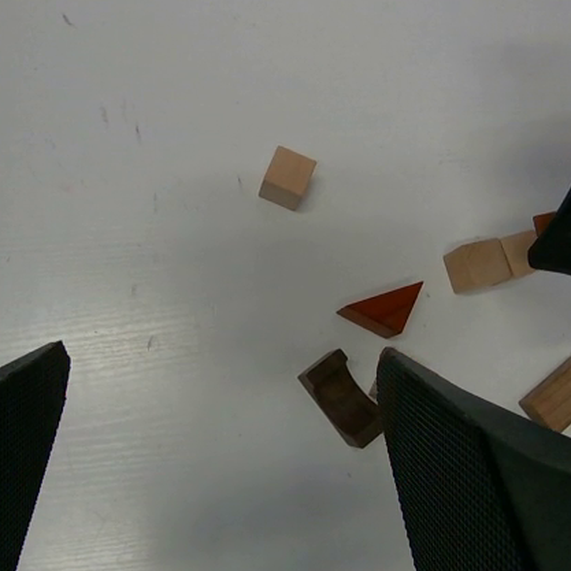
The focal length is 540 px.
From the wrist camera view, how far is the lone tan cube from the fingertips? Use cm. No need to be exact.
Distance from the fingertips to the lone tan cube: 25 centimeters.
